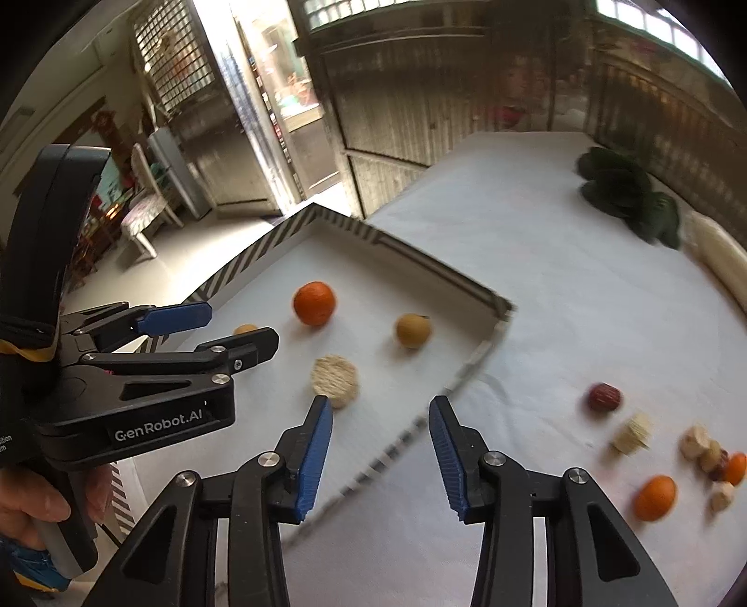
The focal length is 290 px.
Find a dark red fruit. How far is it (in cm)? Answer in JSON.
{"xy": [605, 397], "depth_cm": 13.9}
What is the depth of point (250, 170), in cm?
154.6
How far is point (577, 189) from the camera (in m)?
0.28
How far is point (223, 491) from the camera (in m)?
0.07
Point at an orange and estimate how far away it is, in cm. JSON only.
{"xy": [315, 302], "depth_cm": 20.5}
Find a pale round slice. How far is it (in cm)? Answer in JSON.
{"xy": [333, 374], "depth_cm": 18.0}
